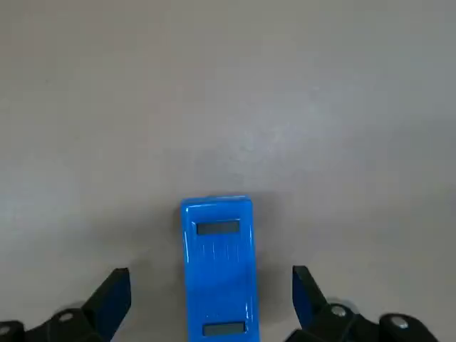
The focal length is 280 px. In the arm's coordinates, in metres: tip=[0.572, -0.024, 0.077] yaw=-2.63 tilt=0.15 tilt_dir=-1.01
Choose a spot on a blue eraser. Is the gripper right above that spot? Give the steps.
Blue eraser: pixel (216, 256)
Where the gripper would land: (217, 251)
Error right in the picture ~ -0.001 m
Error up in the picture ~ -0.003 m
Picture right, in the arm's axes = (cos(yaw), sin(yaw)) = (cos(-2.63), sin(-2.63)) = (-0.872, -0.490)
Picture up, in the arm's axes = (-sin(yaw), cos(yaw)) = (0.490, -0.872)
Move = error right * picture right + error up * picture up = -0.001 * (-0.872, -0.490) + (-0.003) * (0.490, -0.872) = (-0.001, 0.003) m
Target = tip + move = (0.572, -0.024) + (-0.001, 0.003) = (0.571, -0.021) m
Distance to move = sqrt((-0.001)**2 + 0.003**2) = 0.003 m
Lined up (within 0.02 m)? 0.003 < 0.02, so yes
